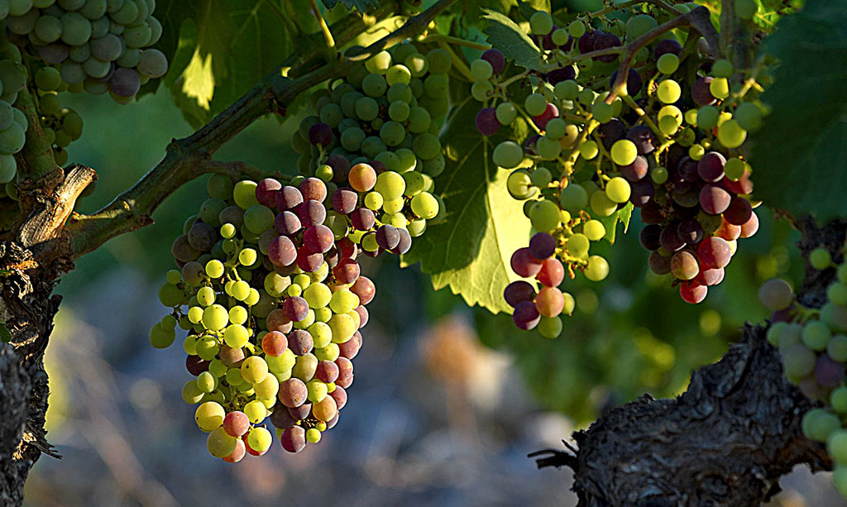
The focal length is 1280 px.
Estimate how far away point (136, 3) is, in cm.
63.2
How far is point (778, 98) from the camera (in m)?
0.506
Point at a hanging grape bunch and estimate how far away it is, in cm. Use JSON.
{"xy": [620, 156], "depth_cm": 54.8}
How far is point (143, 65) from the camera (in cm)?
65.5
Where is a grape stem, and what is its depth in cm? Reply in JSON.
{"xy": [657, 31], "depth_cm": 56.9}
